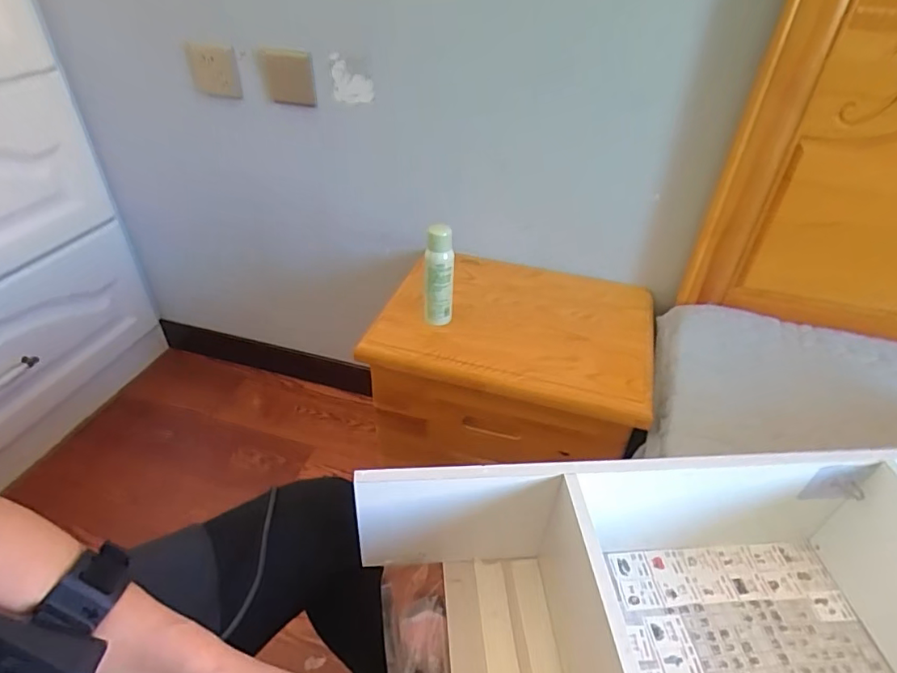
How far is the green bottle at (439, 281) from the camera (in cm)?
80.3
